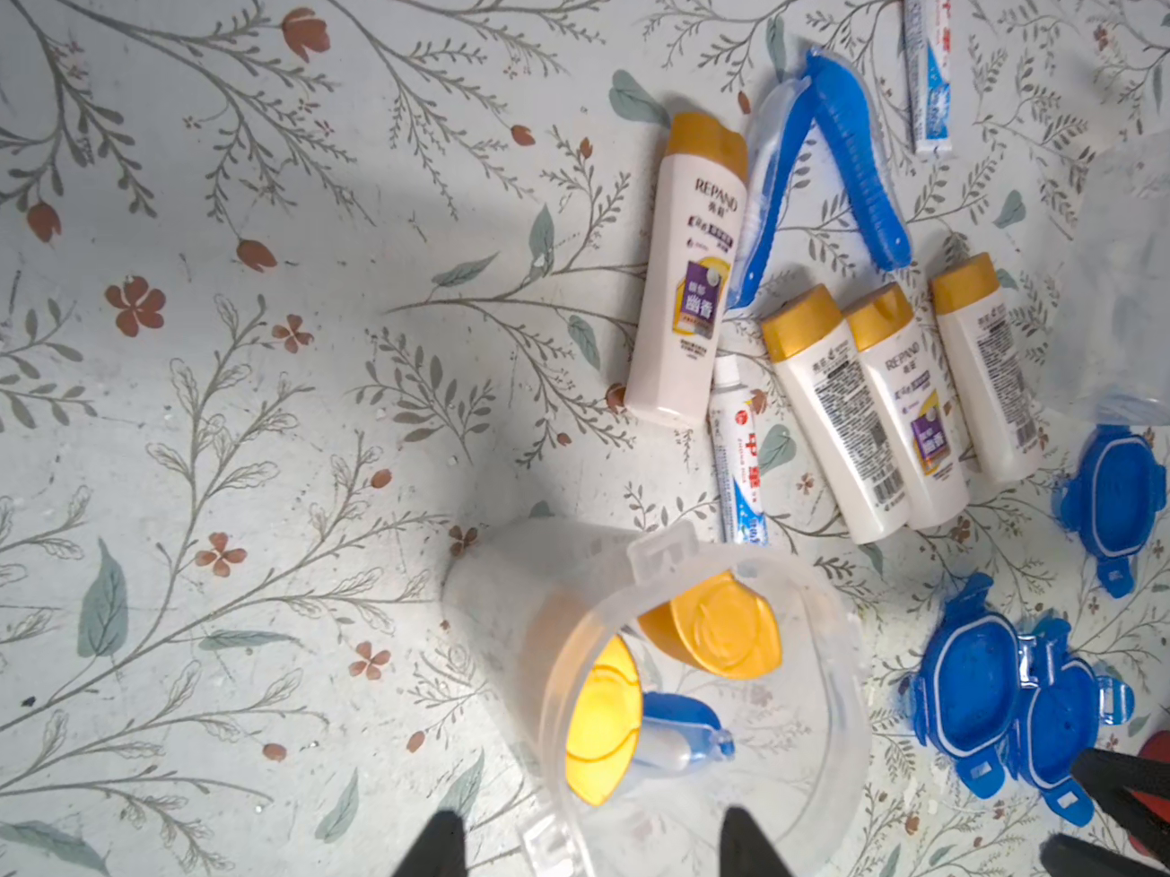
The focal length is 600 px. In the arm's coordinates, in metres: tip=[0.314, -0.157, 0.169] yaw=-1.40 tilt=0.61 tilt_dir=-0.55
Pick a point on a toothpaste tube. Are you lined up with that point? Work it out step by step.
Toothpaste tube: pixel (922, 88)
Spot straight below the gripper: (418, 628)
Error right in the image ≈ 0.256 m
Error up in the image ≈ 0.245 m
Image right, in the arm's axes = (cos(yaw), sin(yaw)) = (cos(-1.40), sin(-1.40)) = (0.170, -0.985)
Image up, in the arm's axes = (-sin(yaw), cos(yaw)) = (0.985, 0.170)
Move = error right × image right + error up × image up = 0.256 × (0.170, -0.985) + 0.245 × (0.985, 0.170) = (0.285, -0.211) m
Target = tip + move = (0.314, -0.157) + (0.285, -0.211) = (0.599, -0.368) m
Length of the move = √(0.285² + (-0.211)²) = 0.355 m
Lined up (within 0.02 m)? 0.355 ≥ 0.02, so no
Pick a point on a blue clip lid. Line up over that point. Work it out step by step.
Blue clip lid: pixel (964, 690)
Spot straight below the gripper: (418, 628)
Error right in the image ≈ 0.323 m
Error up in the image ≈ -0.066 m
Image right, in the arm's axes = (cos(yaw), sin(yaw)) = (cos(-1.40), sin(-1.40)) = (0.170, -0.985)
Image up, in the arm's axes = (-sin(yaw), cos(yaw)) = (0.985, 0.170)
Move = error right × image right + error up × image up = 0.323 × (0.170, -0.985) + (-0.066) × (0.985, 0.170) = (-0.010, -0.329) m
Target = tip + move = (0.314, -0.157) + (-0.010, -0.329) = (0.304, -0.486) m
Length of the move = √((-0.010)² + (-0.329)²) = 0.329 m
Lined up before the move (within 0.02 m)? 0.329 ≥ 0.02, so no
